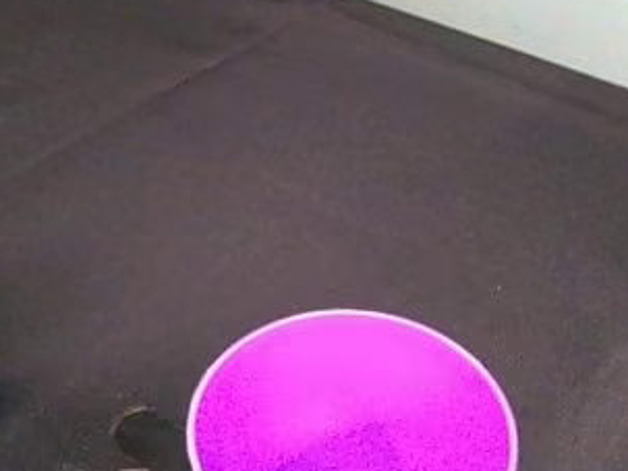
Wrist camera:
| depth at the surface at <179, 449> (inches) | 9.9 |
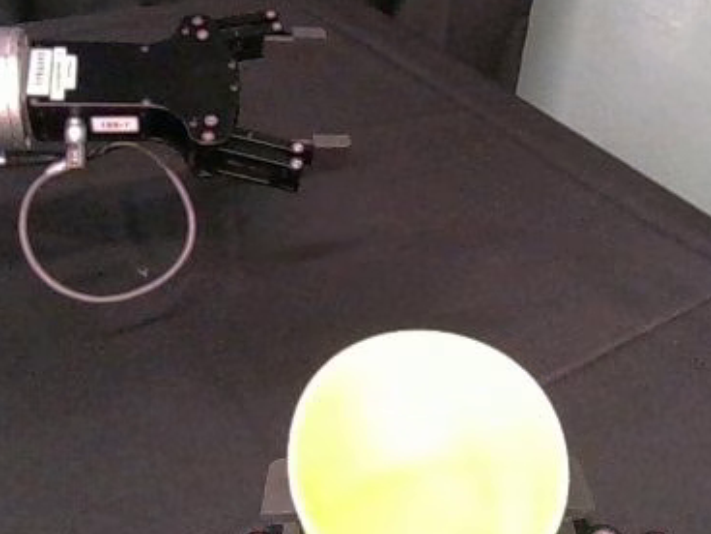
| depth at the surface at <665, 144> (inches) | 33.7 |
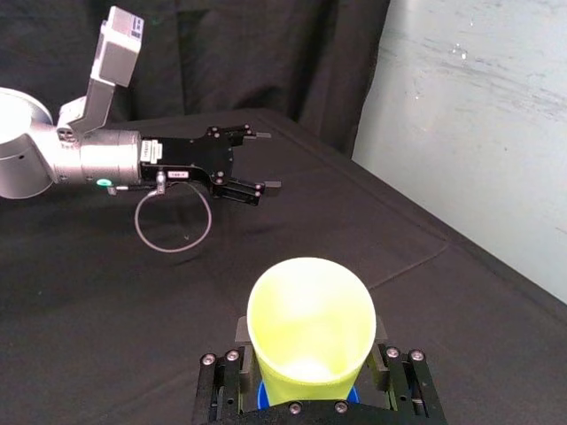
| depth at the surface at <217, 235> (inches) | 18.2 |
